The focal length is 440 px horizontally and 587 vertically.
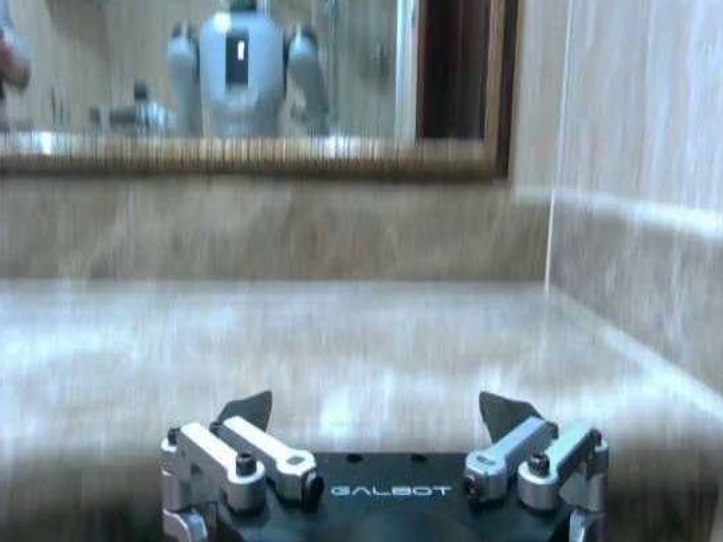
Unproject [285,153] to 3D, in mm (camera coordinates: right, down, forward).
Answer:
(-116, -134, 661)

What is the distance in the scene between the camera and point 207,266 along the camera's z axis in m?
0.69

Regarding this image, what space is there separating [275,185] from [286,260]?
0.297 ft

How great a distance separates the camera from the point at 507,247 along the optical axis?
2.361 feet

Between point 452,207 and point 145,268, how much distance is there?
1.615 ft

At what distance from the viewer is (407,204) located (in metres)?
0.70

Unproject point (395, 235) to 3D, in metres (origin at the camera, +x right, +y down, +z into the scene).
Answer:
(0.053, -0.043, 0.705)

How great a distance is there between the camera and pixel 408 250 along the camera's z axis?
2.323 ft

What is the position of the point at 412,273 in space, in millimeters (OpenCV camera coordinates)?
(82, 2, 714)

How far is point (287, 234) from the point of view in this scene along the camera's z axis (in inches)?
27.29

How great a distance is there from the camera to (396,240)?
27.79 inches

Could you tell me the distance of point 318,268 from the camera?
70.5 cm

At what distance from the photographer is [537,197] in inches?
27.88

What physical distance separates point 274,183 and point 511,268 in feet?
1.30

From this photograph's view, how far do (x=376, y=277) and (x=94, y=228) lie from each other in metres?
0.44

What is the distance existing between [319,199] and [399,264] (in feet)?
0.49

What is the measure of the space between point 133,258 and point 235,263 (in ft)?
0.52

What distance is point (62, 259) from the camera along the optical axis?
0.68m
